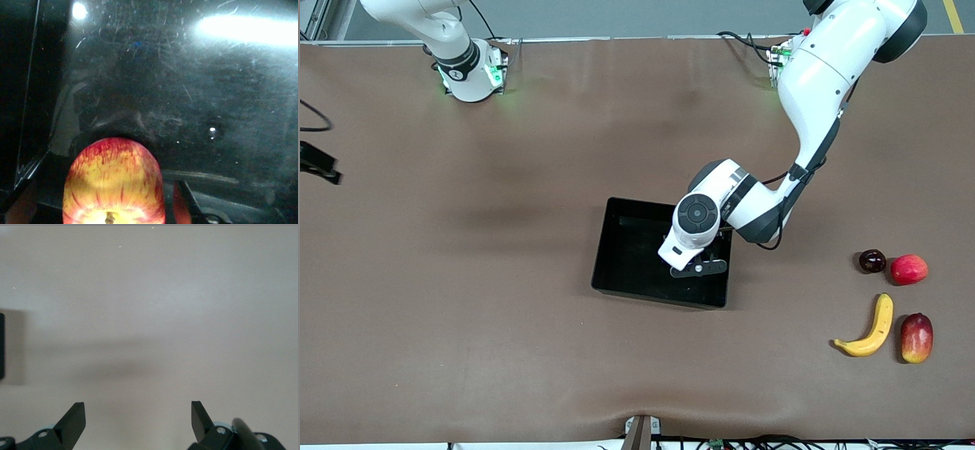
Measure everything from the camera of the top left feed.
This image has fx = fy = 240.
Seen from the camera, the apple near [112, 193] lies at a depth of 0.13m.
